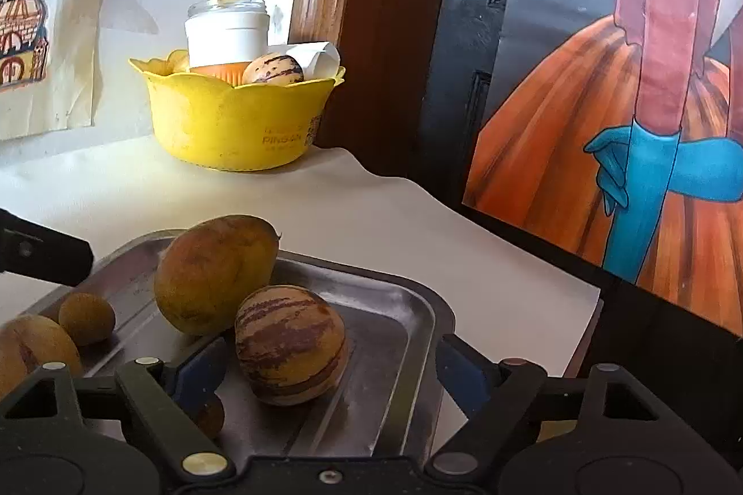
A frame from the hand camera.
Ignore everything else; how wide is the brown fruit at (292, 348)? Roughly 1.6 inches.
Distance from camera: which is greater, the yellow bowl at (213, 124) or the metal tray at (384, 405)? The yellow bowl.
i need the depth for the brown fruit at (292, 348) Roughly 5.9 inches.
